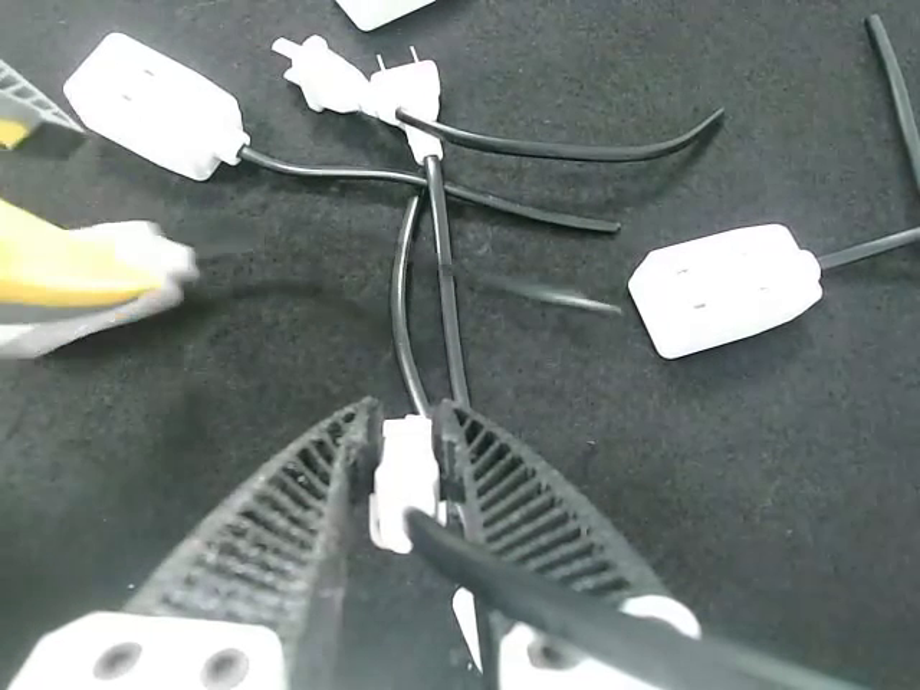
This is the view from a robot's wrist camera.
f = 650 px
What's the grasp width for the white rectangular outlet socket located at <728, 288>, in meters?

Roughly 0.032 m

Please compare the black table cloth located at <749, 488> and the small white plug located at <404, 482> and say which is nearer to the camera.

The small white plug

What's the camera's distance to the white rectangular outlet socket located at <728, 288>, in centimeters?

Roughly 19.0 cm

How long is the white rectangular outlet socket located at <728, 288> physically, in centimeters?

Roughly 5.4 cm

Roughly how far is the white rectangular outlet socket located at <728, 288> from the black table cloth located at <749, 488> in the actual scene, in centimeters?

Roughly 5.7 cm

